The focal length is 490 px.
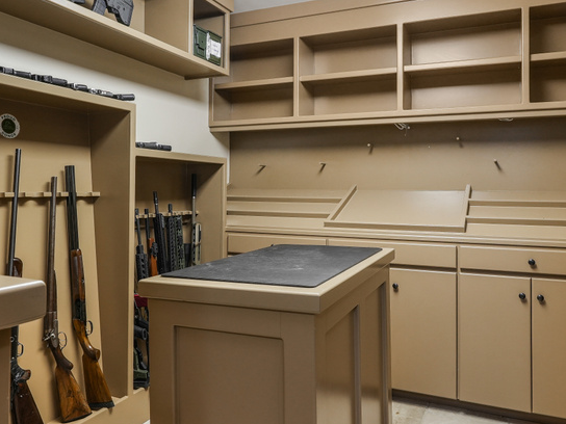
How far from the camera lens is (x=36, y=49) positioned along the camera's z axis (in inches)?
90.8

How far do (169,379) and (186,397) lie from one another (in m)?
0.07

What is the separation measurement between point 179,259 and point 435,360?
1.60m

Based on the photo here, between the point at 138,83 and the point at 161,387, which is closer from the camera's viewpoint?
the point at 161,387

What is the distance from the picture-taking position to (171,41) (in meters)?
2.90

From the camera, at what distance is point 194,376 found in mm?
1331

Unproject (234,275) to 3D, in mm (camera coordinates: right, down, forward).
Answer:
(-139, 182, 1383)

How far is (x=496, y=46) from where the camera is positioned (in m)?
3.16

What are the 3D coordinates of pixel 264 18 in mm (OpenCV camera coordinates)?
(-134, -1396, 3504)

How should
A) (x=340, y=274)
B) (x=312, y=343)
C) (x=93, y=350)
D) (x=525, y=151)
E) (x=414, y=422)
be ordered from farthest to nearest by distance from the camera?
(x=525, y=151) > (x=414, y=422) > (x=93, y=350) > (x=340, y=274) > (x=312, y=343)

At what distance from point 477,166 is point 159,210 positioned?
2.06m

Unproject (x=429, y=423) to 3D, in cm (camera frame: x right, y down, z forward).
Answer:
(78, 113, 260)

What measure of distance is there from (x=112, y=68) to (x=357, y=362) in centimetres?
211

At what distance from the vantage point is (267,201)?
3585mm

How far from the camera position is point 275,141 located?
149 inches

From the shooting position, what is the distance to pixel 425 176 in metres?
3.33

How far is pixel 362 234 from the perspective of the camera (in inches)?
116

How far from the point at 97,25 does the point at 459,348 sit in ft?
8.19

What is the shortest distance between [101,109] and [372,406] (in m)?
1.82

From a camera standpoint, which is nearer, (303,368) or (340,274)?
(303,368)

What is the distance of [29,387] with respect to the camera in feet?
7.01

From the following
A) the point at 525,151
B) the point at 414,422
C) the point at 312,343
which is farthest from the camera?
the point at 525,151
